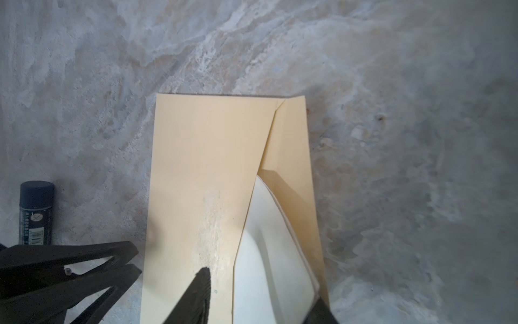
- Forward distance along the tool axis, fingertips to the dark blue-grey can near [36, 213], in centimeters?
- Looks like 11.1 centimeters.
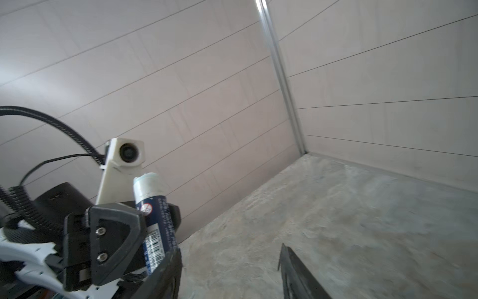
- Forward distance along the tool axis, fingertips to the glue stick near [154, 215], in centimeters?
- Looks like 4.3 centimeters.
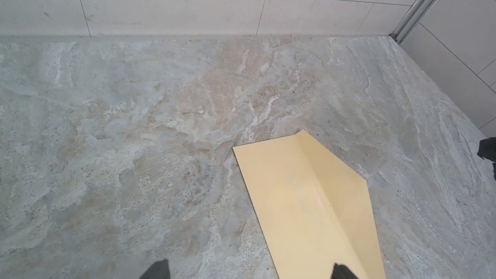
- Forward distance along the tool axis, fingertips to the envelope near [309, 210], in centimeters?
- Looks like 19.2 centimeters.
